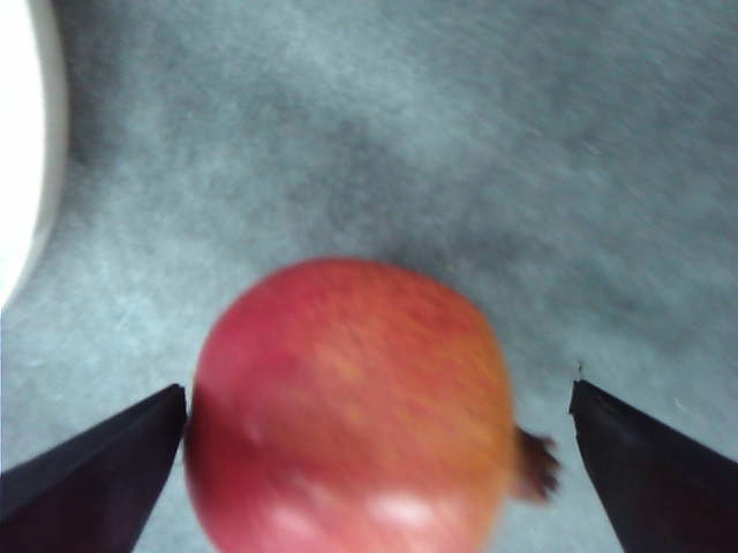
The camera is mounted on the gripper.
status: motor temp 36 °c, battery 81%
For this image, is the camera closer to pixel (426, 320) or not, when compared with pixel (663, 351)?
Yes.
For this image, determine the depth of the white plate at (23, 138).
The white plate at (23, 138) lies at roughly 14.9cm from the camera.
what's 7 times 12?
84
Checking: how far is the pomegranate at (346, 403) from my camera right now?
The photo places the pomegranate at (346, 403) at a depth of 9.7cm.
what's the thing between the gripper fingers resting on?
a grey surface
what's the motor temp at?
the motor temp is 36 °c.
how much further is pixel (321, 43) than pixel (392, 357) from the cam
Along the optical axis, pixel (321, 43) is offset behind pixel (392, 357) by 3.7cm.
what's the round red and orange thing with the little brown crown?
a pomegranate
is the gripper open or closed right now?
open
